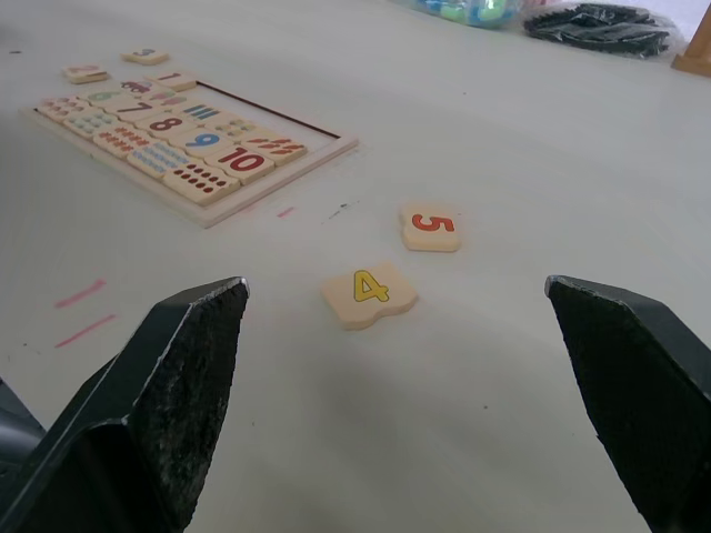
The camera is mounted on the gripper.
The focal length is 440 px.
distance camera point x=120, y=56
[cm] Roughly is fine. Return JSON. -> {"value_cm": 40}
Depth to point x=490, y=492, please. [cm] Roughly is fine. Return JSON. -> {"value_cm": 12}
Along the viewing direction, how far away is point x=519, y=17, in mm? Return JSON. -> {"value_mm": 550}
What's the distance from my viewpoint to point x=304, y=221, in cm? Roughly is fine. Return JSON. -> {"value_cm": 22}
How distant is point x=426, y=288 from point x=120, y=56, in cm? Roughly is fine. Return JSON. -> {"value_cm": 38}
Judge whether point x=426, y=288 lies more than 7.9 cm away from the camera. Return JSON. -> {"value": true}
